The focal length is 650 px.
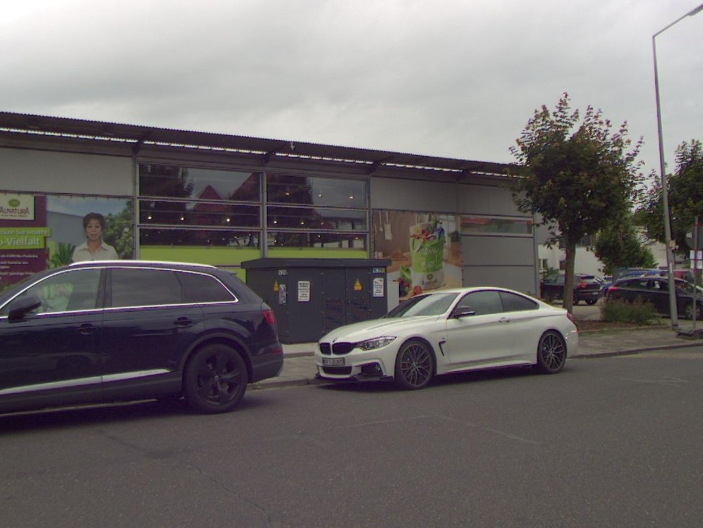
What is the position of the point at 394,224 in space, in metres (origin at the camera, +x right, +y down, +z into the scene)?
(1.33, -1.20, 21.06)

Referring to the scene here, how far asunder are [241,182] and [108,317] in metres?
16.1

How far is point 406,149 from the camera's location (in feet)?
64.7

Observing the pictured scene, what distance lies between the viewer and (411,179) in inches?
850

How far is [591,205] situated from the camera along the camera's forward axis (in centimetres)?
2020

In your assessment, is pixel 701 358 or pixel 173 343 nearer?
pixel 173 343

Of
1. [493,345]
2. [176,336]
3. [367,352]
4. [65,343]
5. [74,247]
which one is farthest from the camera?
[74,247]

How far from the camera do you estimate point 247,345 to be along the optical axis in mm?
7787

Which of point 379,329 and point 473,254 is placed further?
point 473,254

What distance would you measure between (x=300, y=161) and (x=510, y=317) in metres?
10.2

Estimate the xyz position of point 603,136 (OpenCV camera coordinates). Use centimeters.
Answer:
(749, -370, 2068)

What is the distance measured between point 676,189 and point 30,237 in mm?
24381

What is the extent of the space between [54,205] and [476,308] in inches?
406

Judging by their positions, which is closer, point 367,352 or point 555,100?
point 367,352

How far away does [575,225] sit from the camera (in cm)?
2086

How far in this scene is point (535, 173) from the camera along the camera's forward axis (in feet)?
67.1

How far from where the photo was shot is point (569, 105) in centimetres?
1966

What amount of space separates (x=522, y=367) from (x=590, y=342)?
18.1 ft

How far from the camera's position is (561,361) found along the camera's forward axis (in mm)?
11626

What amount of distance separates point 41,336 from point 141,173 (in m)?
14.7

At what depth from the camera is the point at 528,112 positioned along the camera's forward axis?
2039 centimetres

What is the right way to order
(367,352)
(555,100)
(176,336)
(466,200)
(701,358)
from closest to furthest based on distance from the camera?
(176,336) < (367,352) < (701,358) < (555,100) < (466,200)

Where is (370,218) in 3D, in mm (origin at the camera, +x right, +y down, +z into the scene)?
(538, -1391, 20493)
